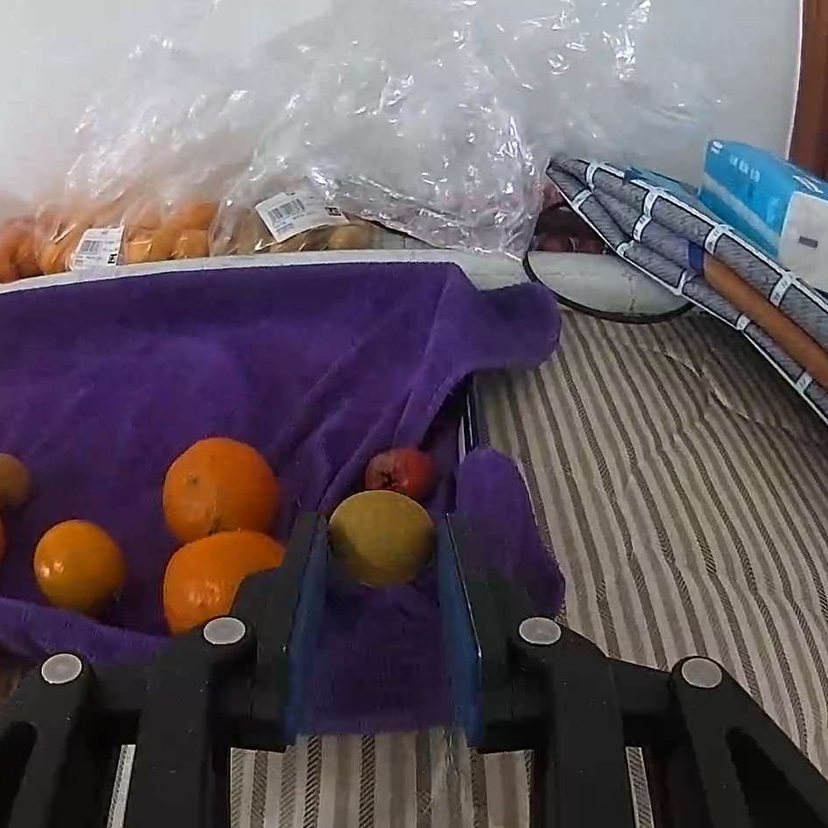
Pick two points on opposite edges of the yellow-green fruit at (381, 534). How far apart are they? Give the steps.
Real size: about 2.3 cm
Edge pixels: (381, 489), (381, 587)
Size in pixels = 587 - 489 = 98 px
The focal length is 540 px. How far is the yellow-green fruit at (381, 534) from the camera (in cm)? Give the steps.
Depth = focal length * real size / size in pixels = 540 * 2.3 / 98 = 12.7 cm
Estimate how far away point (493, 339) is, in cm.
22.9
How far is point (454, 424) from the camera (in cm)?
20.3
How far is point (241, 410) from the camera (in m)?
0.233
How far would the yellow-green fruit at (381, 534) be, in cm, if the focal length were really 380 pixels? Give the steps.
Depth = focal length * real size / size in pixels = 380 * 2.3 / 98 = 8.9 cm
